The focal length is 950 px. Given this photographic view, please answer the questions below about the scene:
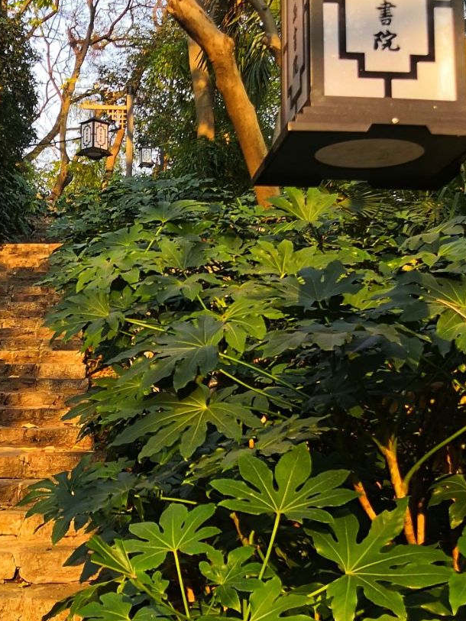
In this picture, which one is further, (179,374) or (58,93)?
(58,93)

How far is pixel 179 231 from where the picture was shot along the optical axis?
12.1 ft

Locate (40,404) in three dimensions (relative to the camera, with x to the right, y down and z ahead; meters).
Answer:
(-1.23, 0.60, 6.02)

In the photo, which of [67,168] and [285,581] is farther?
[67,168]

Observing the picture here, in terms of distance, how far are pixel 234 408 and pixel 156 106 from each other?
46.9 feet

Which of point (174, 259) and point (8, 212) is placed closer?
point (174, 259)

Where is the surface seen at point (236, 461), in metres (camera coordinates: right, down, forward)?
(0.00, 0.28, 1.79)

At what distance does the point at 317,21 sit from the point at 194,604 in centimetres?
121

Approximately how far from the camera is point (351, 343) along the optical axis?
1819 mm

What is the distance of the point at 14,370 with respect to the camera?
6.64 metres

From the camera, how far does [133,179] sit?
32.8ft

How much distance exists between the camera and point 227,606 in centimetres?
161

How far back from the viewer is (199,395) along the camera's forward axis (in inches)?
82.8

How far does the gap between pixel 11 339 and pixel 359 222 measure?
3484mm

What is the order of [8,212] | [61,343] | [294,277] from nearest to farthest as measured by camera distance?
1. [294,277]
2. [61,343]
3. [8,212]

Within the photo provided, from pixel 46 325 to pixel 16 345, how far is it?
13.6ft

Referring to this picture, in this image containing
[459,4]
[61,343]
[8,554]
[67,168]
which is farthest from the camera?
[67,168]

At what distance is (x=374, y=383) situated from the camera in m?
1.95

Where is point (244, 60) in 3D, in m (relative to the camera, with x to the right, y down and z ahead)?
(0.13, -2.85, 10.85)

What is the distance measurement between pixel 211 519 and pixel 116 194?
7.32 metres

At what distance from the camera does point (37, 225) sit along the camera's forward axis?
16.4 m

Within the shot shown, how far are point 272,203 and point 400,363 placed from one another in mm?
1262

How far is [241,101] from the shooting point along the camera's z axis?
21.3 feet
